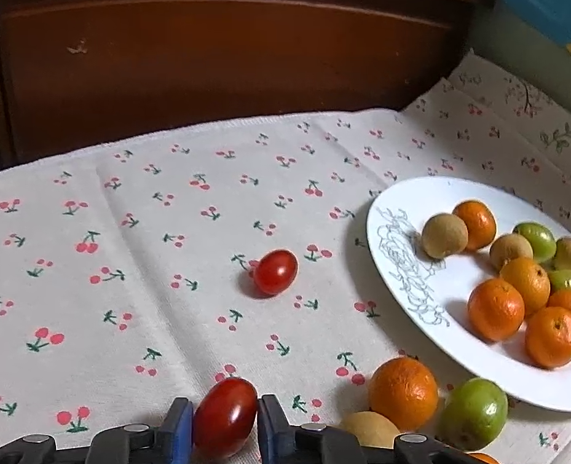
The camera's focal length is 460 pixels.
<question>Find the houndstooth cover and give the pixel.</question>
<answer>I don't see any houndstooth cover in this image.</answer>
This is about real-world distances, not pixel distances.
<question>What's the as-the-crow-flies distance from point (171, 37) to point (468, 431)? Tell me briefly.</question>
<answer>Roughly 33.5 centimetres.</answer>
<question>For my depth test, please say which of point (363, 262) and the red cherry tomato at (225, 417) is the farther object. Answer in a sentence.</question>
<answer>Point (363, 262) is further away.</answer>
<question>Where in the image can you see a dark wooden headboard?</question>
<answer>(228, 39)</answer>
